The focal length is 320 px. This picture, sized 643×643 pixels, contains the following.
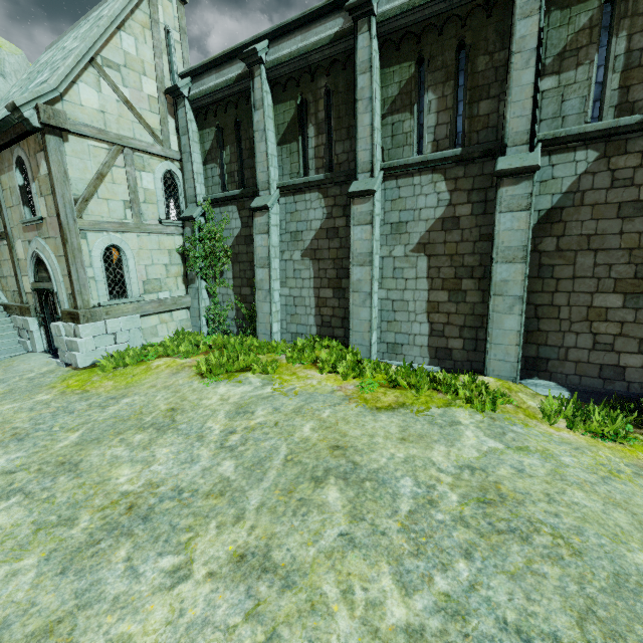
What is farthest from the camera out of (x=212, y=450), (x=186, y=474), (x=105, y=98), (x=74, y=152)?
(x=105, y=98)

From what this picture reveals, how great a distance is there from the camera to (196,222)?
1259cm

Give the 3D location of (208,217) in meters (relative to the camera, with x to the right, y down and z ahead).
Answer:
(-4.46, -4.10, 12.69)

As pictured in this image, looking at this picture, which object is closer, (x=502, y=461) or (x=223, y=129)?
(x=502, y=461)

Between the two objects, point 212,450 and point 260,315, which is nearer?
point 212,450

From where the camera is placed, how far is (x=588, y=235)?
7.09 m

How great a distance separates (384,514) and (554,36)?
993 cm

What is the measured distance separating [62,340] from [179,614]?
10.2 m

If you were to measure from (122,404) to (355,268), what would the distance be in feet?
23.0

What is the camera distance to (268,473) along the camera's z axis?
473 centimetres

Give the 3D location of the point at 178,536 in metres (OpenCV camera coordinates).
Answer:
(-1.73, 2.59, 3.88)

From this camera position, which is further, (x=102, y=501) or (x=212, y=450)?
(x=212, y=450)

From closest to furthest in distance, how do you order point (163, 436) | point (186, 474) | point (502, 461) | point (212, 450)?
point (502, 461) < point (186, 474) < point (212, 450) < point (163, 436)

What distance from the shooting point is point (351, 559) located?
3197 mm

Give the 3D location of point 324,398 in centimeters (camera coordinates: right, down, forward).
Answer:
(5, 163, 682)

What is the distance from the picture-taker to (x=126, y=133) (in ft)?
36.0

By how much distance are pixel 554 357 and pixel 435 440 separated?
456cm

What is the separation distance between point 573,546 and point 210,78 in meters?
15.3

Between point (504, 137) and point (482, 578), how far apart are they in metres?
8.34

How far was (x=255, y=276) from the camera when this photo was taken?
37.2ft

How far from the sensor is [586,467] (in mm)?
4668

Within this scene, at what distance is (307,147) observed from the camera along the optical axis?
10289mm

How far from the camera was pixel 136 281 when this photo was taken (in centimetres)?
1157
